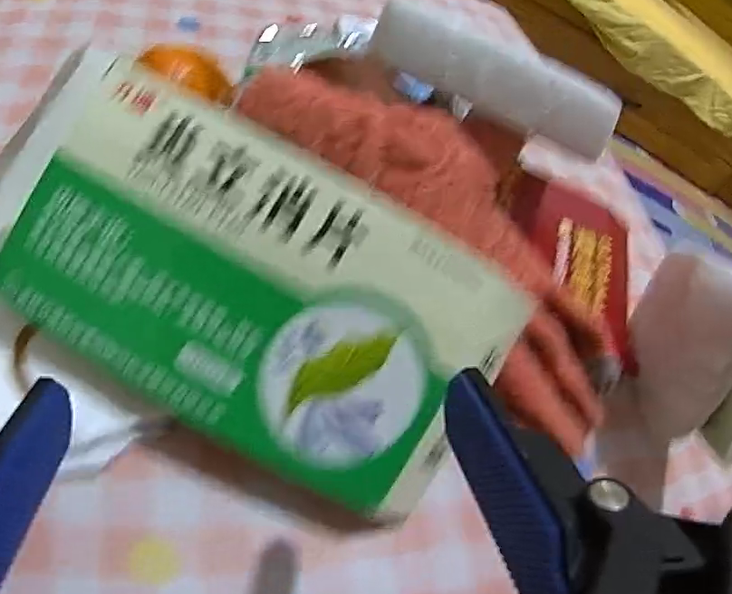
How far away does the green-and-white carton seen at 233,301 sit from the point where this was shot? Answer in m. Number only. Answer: 0.151
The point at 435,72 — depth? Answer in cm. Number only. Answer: 19.4
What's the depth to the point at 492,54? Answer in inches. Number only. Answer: 7.6
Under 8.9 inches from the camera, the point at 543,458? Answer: Yes
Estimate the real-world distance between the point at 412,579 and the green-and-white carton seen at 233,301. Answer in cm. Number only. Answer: 10.8
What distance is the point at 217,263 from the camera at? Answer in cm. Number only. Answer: 15.0
